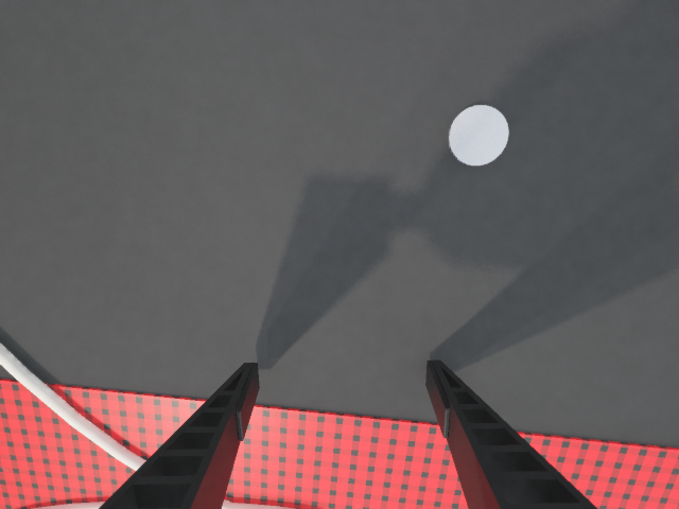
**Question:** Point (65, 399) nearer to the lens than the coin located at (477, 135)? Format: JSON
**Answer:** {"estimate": false}

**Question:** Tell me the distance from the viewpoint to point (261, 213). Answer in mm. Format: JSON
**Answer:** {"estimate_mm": 160}

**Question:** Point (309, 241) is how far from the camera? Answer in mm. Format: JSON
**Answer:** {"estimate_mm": 163}

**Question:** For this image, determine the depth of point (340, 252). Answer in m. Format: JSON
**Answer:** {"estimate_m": 0.16}

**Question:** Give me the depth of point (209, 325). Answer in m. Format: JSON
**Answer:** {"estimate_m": 0.18}

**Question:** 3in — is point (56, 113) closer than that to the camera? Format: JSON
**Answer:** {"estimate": false}

